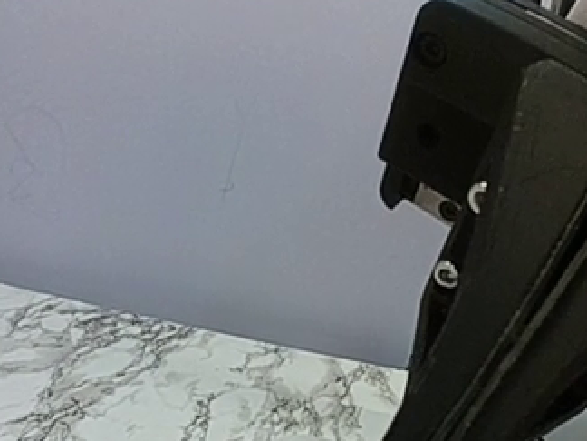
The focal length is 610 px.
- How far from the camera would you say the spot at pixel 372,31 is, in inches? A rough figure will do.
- ~28 in
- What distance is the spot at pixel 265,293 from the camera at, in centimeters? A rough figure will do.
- ~80 cm
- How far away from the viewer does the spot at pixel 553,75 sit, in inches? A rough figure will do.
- ~4 in
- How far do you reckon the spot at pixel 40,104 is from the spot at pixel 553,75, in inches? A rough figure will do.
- ~33 in
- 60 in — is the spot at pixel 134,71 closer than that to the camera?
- Yes
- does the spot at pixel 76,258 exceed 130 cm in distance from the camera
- No
